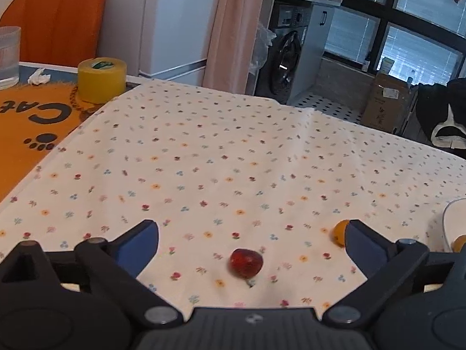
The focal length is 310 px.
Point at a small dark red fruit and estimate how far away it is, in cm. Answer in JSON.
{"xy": [245, 262], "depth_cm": 22.5}
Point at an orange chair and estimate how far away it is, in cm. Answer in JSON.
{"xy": [55, 24], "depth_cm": 84.2}
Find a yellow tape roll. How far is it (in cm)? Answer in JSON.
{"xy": [101, 79], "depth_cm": 41.4}
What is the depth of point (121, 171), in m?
0.29
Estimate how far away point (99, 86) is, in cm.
41.6
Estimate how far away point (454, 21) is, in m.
2.12
